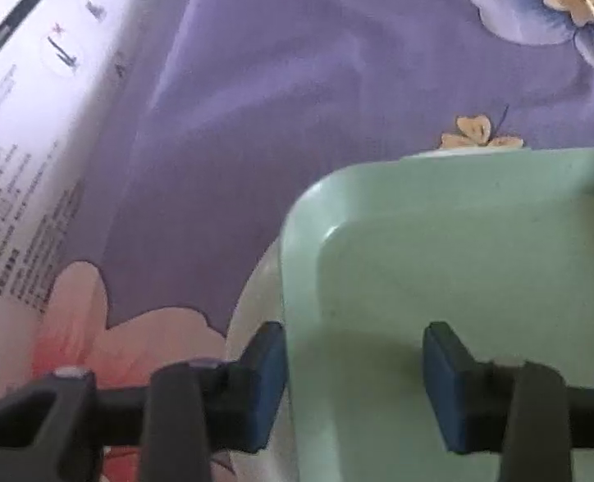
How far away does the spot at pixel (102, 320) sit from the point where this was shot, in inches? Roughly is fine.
9

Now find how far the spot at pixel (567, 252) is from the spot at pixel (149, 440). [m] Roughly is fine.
0.15

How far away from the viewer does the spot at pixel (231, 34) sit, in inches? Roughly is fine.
13

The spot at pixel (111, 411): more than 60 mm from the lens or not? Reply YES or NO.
YES

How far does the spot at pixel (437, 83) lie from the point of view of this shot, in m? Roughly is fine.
0.29

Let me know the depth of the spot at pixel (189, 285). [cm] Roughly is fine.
24

